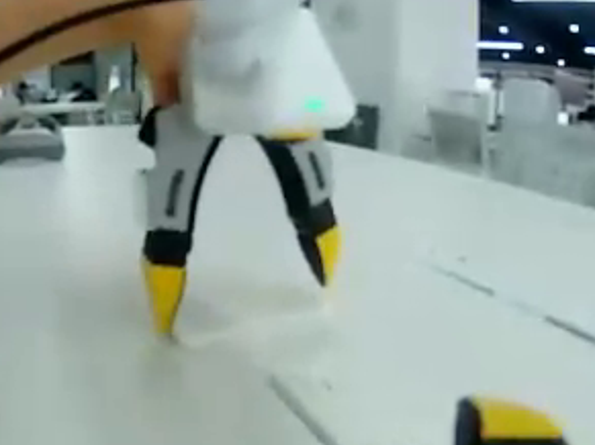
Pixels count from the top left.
What distance separates the spot at 452,47 from the camera? I need it in meters. 2.7 metres.
Please report the distance between the lens and the spot at 146,135. I need it in meters. 0.2 metres.
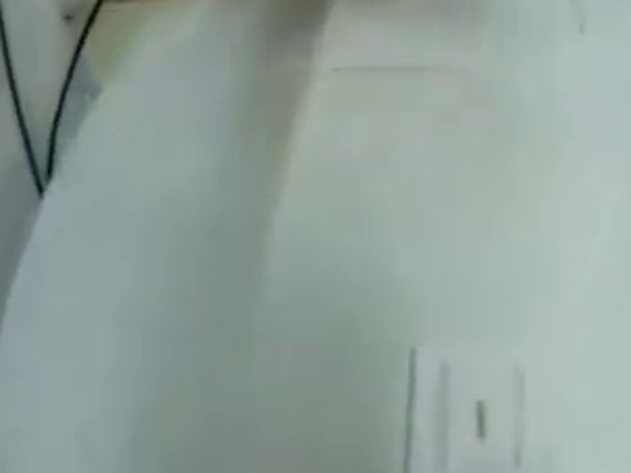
What distance separates the spot at 211,86 from the camera? I need it in meters. 0.2 metres.
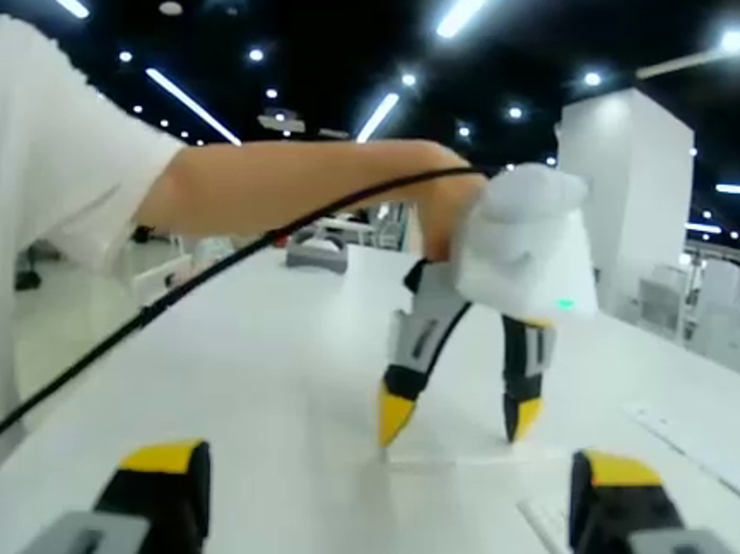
What distance separates the spot at 122,414 from the camera? I need it in meters. 0.2 metres.
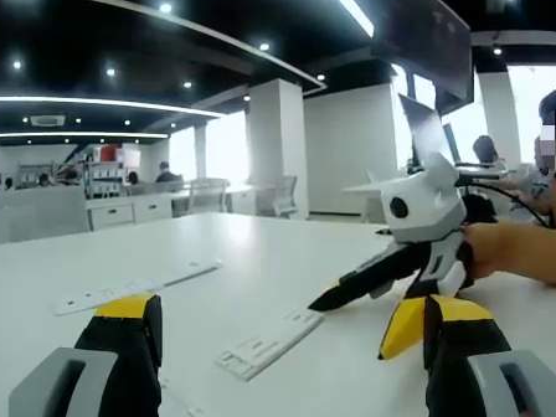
What distance separates the spot at 163,156 from the camera? I need it in meters. 5.9 metres.
